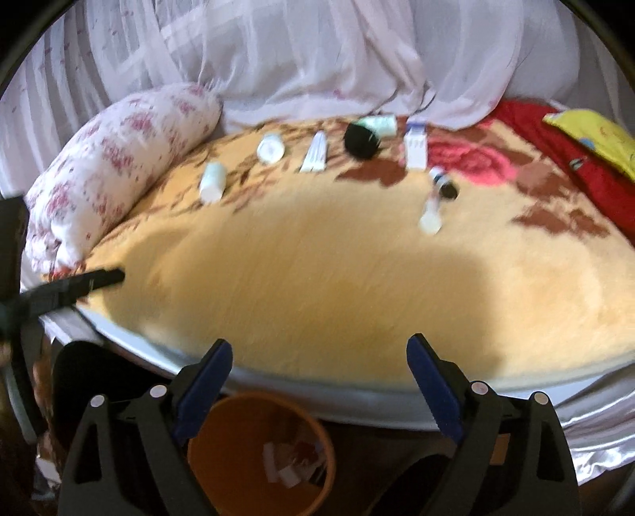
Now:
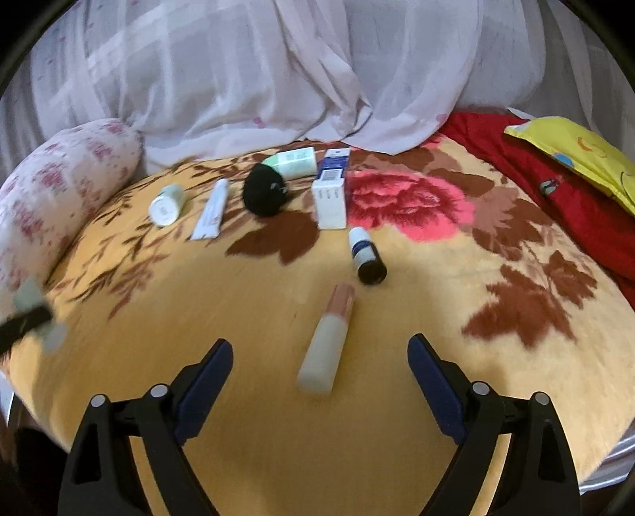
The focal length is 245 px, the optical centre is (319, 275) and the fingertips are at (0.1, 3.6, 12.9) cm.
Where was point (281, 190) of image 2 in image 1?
[375, 142]
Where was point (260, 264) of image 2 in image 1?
[365, 186]
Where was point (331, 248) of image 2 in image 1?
[417, 180]
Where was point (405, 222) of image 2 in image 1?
[467, 172]
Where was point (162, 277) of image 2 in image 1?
[279, 193]
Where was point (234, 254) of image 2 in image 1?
[342, 180]
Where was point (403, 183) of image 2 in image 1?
[464, 149]
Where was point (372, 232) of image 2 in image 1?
[446, 173]
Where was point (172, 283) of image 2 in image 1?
[290, 196]
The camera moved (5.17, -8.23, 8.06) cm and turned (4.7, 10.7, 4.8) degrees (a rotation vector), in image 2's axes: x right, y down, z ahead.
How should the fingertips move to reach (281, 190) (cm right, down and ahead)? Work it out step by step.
In image 1: (375, 142)
Lens distortion: too large to triangulate
Estimated depth ~ 27.2 cm
Right of the camera ~ -4.5 cm
Down from the camera ~ -9.9 cm
From the fingertips = (right, down, depth) - fingertips = (-4.5, -9.9, 27.2) - (0.1, 3.6, 12.9) = (-4.6, -13.5, 14.3) cm
Is that point where the fingertips would close? no
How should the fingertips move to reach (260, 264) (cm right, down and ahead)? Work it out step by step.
In image 1: (365, 186)
Lens distortion: too large to triangulate
Estimated depth ~ 23.3 cm
Right of the camera ~ -5.8 cm
Down from the camera ~ -1.1 cm
From the fingertips = (right, down, depth) - fingertips = (-5.8, -1.1, 23.3) - (0.1, 3.6, 12.9) = (-5.9, -4.7, 10.4) cm
Is that point where the fingertips would close? no
